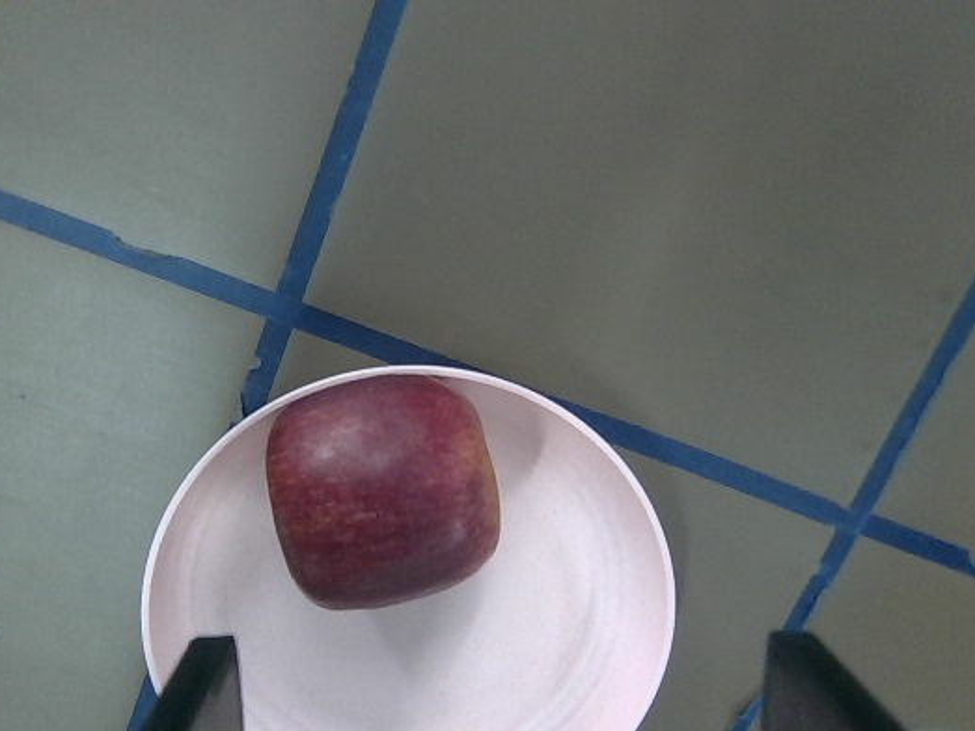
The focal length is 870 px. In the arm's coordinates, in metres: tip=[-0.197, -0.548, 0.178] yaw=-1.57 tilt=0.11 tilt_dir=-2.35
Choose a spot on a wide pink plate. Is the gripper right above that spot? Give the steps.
Wide pink plate: pixel (435, 718)
Going straight down, the gripper lands at: (456, 480)
Gap right in the picture ≈ -0.004 m
Gap up in the picture ≈ -0.128 m
Picture right, in the arm's axes = (cos(yaw), sin(yaw)) = (cos(-1.57), sin(-1.57)) = (0.001, -1.000)
Picture up, in the arm's axes = (-sin(yaw), cos(yaw)) = (1.000, 0.001)
Move = gap right · picture right + gap up · picture up = -0.004 · (0.001, -1.000) + (-0.128) · (1.000, 0.001) = (-0.128, 0.004) m
Target = tip + move = (-0.197, -0.548) + (-0.128, 0.004) = (-0.325, -0.544) m
Length of the move = √((-0.128)² + 0.004²) = 0.128 m
Lined up (within 0.02 m)? 0.128 ≥ 0.02, so no
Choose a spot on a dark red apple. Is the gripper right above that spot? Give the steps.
Dark red apple: pixel (377, 461)
Going straight down, the gripper lands at: (456, 480)
Gap right in the picture ≈ -0.022 m
Gap up in the picture ≈ 0.006 m
Picture right, in the arm's axes = (cos(yaw), sin(yaw)) = (cos(-1.57), sin(-1.57)) = (0.001, -1.000)
Picture up, in the arm's axes = (-sin(yaw), cos(yaw)) = (1.000, 0.001)
Move = gap right · picture right + gap up · picture up = -0.022 · (0.001, -1.000) + 0.006 · (1.000, 0.001) = (0.006, 0.022) m
Target = tip + move = (-0.197, -0.548) + (0.006, 0.022) = (-0.191, -0.526) m
Length of the move = √(0.006² + 0.022²) = 0.023 m
Lined up (within 0.02 m)? 0.023 ≥ 0.02, so no
